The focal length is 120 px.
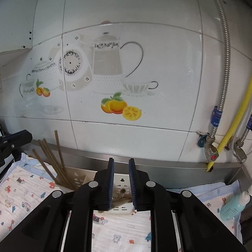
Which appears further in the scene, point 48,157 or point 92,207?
point 48,157

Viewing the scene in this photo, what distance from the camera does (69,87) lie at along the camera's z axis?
10.81 inches

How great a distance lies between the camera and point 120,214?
0.27m

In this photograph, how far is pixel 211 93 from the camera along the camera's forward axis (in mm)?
226

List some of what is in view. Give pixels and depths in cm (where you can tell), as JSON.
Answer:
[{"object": "cream slotted holder", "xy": [79, 179], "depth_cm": 28.0}, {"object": "patterned cloth", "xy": [23, 188]}, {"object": "bench", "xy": [169, 165], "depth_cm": 32.9}]

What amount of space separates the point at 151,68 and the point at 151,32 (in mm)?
83

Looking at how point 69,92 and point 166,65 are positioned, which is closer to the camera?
point 166,65

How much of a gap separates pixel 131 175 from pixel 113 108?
214 mm

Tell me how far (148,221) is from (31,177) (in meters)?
0.48

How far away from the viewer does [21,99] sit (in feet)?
1.03

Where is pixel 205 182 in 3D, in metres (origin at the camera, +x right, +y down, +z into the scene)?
(0.301, 0.205, 0.337)

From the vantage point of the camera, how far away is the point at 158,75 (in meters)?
0.23

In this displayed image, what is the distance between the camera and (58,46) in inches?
8.62

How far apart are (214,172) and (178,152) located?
0.18 metres

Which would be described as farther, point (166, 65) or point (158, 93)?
point (158, 93)

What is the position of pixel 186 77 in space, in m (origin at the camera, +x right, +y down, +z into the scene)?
(0.134, -0.106, 0.224)

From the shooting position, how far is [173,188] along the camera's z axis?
1.204 feet

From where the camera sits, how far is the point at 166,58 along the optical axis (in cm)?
21.2
